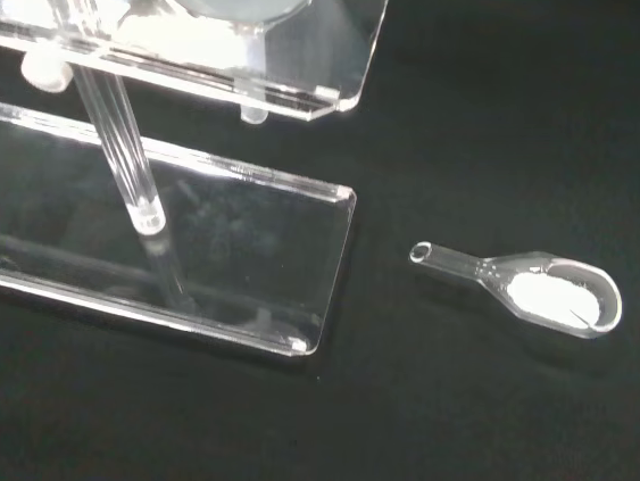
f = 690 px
Estimate how far from the lens the point at [385, 166] is.
=> The depth is 388 mm.
200 mm — is the point at [424, 142] closer than that to the camera? True or false?
=> false
The point at [385, 201] — depth?
=> The point at [385, 201] sits about 377 mm away.
How far does the camera sit from the point at [342, 234]?
=> 365 mm or so.
Is the camera closer to the point at [540, 442] than to the point at [104, 174]? True or false?
=> true
Guess how far the point at [335, 248] is from the lens.
=> Somewhere near 361 mm.
